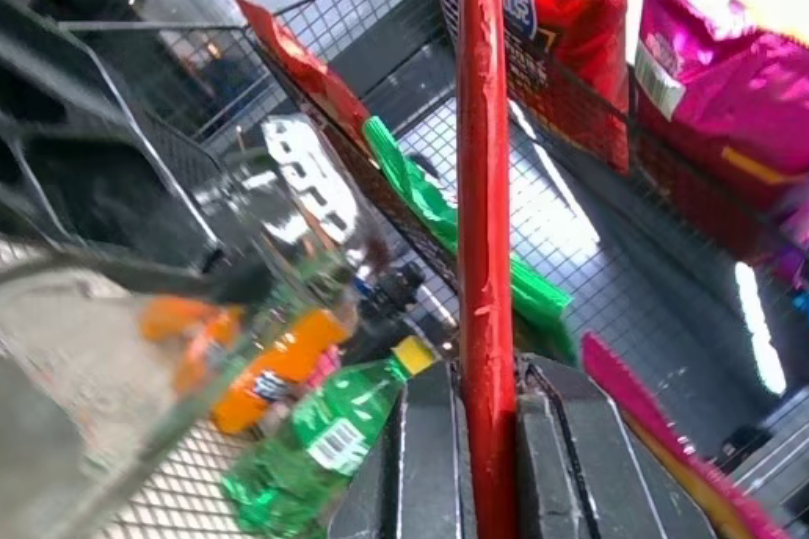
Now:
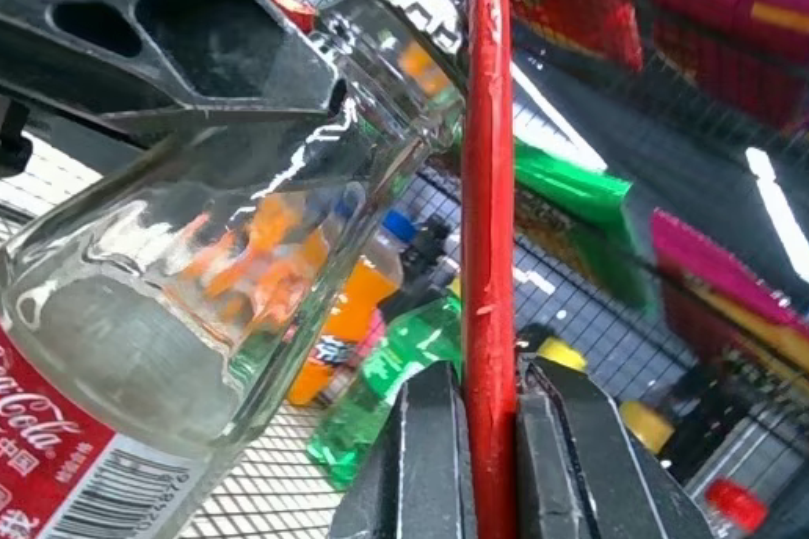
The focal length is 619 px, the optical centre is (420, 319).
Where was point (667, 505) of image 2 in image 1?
on the gripper
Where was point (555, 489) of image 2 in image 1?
on the gripper
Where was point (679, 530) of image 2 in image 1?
on the gripper
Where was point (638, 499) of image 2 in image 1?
on the gripper
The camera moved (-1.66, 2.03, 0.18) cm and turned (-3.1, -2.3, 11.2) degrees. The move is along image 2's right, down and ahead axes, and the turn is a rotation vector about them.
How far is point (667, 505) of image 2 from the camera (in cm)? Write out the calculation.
Same point in image 1: it moves with the camera, so can't triangulate
Estimated depth ≈ 6.5 cm
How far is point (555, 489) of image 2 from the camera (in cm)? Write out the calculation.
Same point in image 1: it moves with the camera, so can't triangulate
Estimated depth ≈ 6.6 cm
